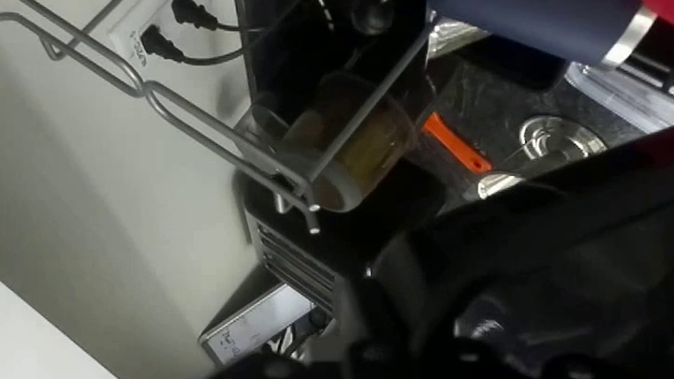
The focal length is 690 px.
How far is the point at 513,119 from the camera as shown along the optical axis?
2.593 ft

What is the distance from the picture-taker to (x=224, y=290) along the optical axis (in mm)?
1249

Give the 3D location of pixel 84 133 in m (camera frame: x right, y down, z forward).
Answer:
(-0.242, -0.055, 0.645)

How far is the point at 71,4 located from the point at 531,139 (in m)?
0.50

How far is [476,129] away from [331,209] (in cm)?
23.8

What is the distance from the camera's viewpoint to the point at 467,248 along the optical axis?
0.15 m

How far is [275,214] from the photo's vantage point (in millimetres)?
1006

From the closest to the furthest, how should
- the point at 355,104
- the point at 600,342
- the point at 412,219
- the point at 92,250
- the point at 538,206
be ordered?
1. the point at 538,206
2. the point at 600,342
3. the point at 355,104
4. the point at 92,250
5. the point at 412,219

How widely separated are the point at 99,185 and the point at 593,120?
1.659 feet

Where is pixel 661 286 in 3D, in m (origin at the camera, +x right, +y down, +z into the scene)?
(0.091, 0.028, 0.204)

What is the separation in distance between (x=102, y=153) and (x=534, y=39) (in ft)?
1.53

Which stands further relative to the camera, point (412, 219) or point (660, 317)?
point (412, 219)

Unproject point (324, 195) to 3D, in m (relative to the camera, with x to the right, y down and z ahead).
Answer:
(-0.014, 0.006, 0.705)

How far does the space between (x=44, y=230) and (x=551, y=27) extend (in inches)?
20.57

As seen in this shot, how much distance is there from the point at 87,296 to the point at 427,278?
0.75m

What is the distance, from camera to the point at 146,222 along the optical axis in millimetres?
846

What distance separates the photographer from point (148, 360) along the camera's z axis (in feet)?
3.62

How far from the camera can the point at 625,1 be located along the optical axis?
324 mm

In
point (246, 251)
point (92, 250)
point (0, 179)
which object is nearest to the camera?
point (0, 179)

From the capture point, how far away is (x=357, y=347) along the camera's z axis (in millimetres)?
130

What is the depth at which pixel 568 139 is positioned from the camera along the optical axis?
75.2 centimetres

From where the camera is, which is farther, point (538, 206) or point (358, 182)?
point (358, 182)

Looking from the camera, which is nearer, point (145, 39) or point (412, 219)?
point (145, 39)
